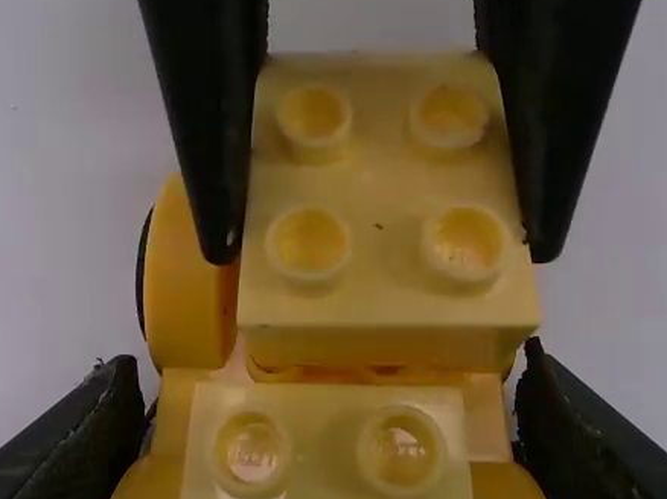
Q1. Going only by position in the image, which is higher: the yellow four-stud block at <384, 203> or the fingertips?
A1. The yellow four-stud block at <384, 203> is higher in the image.

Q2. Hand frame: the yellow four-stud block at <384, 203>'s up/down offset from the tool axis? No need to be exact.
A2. Nudge it 40 millimetres up.

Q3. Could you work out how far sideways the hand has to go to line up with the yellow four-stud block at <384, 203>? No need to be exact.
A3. Estimate: 7 millimetres to the right.

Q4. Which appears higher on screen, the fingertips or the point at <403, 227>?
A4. The point at <403, 227> is higher in the 2D image.

